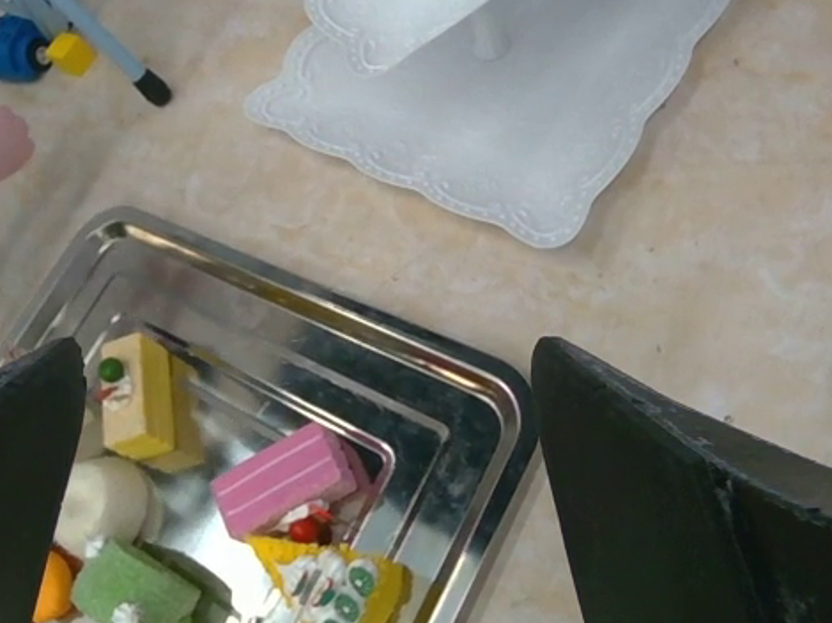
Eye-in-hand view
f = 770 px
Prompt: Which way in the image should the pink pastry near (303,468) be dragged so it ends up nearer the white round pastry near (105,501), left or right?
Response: left

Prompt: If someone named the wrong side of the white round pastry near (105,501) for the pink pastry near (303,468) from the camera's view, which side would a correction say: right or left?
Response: right

